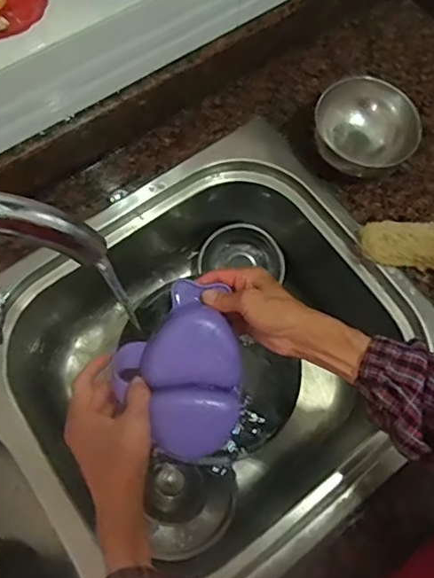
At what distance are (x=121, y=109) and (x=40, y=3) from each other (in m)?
0.151

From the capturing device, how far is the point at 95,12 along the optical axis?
0.512m

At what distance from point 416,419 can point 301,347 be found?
111 mm

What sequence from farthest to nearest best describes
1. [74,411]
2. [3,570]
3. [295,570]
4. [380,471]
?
[3,570] > [380,471] > [295,570] > [74,411]

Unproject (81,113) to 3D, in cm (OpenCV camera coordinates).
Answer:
(-15.1, -19.5, 58.6)

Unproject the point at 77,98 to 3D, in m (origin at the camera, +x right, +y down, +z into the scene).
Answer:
(-0.161, -0.220, 0.608)

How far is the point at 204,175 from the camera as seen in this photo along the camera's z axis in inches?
26.89

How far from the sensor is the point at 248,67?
0.694 meters

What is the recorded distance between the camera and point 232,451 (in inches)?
26.99

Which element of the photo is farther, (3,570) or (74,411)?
(3,570)

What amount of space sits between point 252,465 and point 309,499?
183 millimetres

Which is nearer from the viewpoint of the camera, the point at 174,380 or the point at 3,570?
the point at 174,380

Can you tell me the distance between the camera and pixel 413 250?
2.061 feet

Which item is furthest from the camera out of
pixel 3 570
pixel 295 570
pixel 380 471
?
pixel 3 570

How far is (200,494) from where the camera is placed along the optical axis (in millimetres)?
727

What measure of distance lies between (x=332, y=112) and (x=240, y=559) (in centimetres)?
50.0

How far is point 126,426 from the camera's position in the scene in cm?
46.9

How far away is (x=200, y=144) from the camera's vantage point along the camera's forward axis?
2.233ft

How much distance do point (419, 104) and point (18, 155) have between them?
1.716ft

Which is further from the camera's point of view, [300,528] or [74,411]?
[300,528]

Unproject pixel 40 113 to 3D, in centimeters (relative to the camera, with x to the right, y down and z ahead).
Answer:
(-20.2, -20.1, 60.2)

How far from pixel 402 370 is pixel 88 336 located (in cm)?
46.1

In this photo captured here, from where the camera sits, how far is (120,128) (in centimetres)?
61.4
